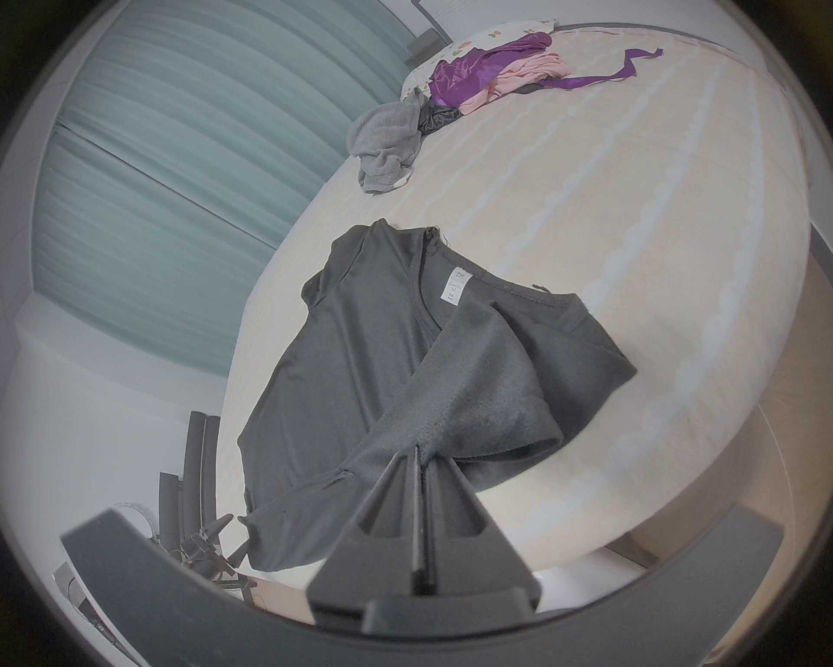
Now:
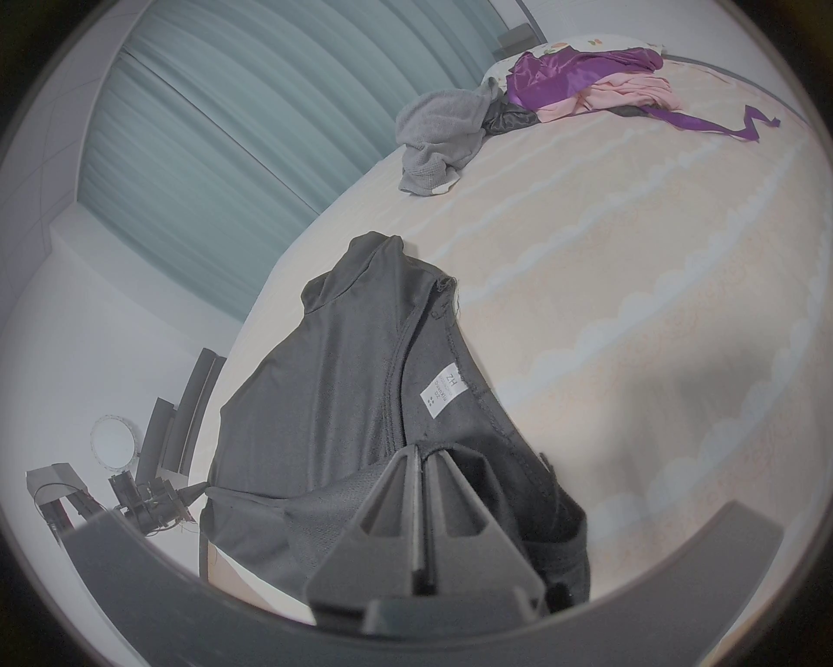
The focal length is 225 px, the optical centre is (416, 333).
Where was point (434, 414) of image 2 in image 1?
[455, 303]
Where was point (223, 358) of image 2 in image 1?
[215, 415]
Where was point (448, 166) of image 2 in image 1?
[401, 164]
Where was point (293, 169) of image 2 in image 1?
[243, 210]
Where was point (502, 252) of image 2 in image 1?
[463, 203]
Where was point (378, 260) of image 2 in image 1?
[369, 241]
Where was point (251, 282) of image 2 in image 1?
[224, 333]
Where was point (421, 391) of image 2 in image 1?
[440, 296]
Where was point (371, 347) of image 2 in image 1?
[387, 295]
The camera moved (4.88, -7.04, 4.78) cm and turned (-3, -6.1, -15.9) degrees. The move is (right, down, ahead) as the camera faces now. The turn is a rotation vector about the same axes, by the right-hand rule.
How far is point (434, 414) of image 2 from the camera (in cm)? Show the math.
In image 1: (455, 303)
Lens distortion: small
Corrected for the turn = (455, 303) rotated by (3, 6.1, 15.9) degrees = (489, 306)
Parallax in y = 306 - 414 = -108 px
Pixels from centre = 306 - 333 = -27 px
Depth = (focal length * move down - pixels from centre * move ahead) / parallax = (225 * (-7.04) - (-27) * 4.78) / (-108) = (-1584 - (-129.06)) / (-108) = -1454.94 / (-108) = 13.5 cm
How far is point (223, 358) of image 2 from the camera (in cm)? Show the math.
In image 1: (215, 415)
Lens distortion: too large to triangulate
Depth by eye ≈ 178.2 cm
